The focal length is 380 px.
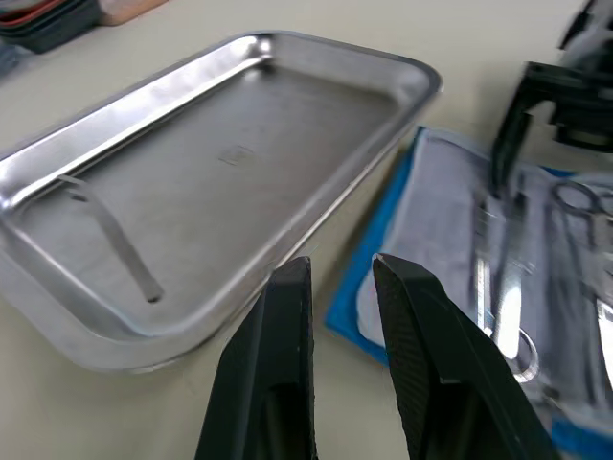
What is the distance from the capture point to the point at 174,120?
1.029 ft

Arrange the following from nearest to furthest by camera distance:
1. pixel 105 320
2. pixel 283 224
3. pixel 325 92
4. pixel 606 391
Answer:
pixel 606 391, pixel 105 320, pixel 283 224, pixel 325 92

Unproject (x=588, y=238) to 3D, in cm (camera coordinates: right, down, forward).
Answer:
(14.4, 0.4, 18.9)

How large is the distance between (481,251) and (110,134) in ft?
0.861

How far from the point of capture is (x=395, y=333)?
81 mm

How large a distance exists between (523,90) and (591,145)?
0.163 ft

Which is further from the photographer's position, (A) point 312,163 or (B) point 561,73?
(A) point 312,163

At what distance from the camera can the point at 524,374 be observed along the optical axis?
0.143 metres

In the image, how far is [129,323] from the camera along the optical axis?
0.591 ft

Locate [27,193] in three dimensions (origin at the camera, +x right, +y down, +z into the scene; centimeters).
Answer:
(-18.5, -2.5, 24.7)

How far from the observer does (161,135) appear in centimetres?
29.9

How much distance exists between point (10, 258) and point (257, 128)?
178 millimetres

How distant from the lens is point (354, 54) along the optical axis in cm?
32.2

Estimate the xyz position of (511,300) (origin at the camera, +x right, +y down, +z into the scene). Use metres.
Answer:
(0.090, 0.030, 0.163)

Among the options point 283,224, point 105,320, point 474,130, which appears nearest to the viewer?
point 105,320

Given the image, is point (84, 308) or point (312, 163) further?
point (312, 163)

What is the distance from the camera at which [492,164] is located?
0.217m

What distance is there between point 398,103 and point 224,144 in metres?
0.138

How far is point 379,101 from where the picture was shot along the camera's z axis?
0.986 feet

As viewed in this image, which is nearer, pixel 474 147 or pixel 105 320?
pixel 105 320

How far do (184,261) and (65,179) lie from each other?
126 mm

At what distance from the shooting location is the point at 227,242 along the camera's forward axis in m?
0.211

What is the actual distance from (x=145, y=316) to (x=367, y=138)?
0.182 meters
